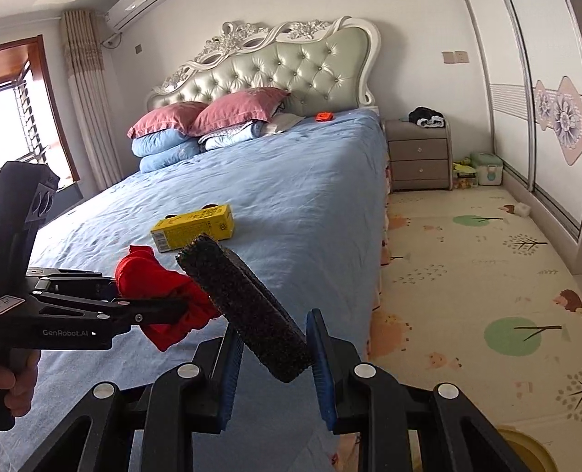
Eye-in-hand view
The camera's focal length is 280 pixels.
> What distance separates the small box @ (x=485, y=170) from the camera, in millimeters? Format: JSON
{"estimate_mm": 1512}
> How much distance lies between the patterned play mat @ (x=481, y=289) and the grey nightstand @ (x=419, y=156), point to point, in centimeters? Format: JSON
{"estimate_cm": 101.1}
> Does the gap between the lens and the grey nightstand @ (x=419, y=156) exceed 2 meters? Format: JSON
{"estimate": false}
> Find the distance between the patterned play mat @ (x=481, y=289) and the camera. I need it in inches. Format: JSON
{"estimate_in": 32.4}
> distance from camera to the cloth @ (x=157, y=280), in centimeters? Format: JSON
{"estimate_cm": 19.2}
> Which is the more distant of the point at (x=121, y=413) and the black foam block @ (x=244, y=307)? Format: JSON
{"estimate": "black foam block @ (x=244, y=307)"}
